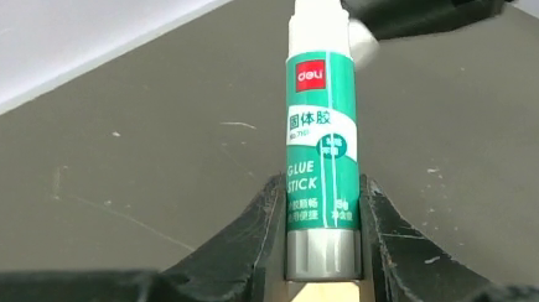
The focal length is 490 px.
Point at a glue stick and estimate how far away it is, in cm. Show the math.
Location: (322, 172)
Edges: (288, 136), (356, 136)
Size in pixels = 356 - 288 = 68 px
Actual size ≈ 1.9 cm
Distance = focal length · actual size / size in pixels = 490 · 1.9 / 68 = 13.7 cm
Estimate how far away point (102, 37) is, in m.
0.636
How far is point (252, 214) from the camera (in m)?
0.111
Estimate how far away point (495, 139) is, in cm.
54.3
